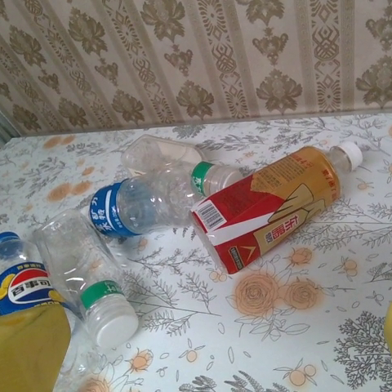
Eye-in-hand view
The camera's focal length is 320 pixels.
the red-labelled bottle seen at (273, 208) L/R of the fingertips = right
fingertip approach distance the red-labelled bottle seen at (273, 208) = 18.3 centimeters
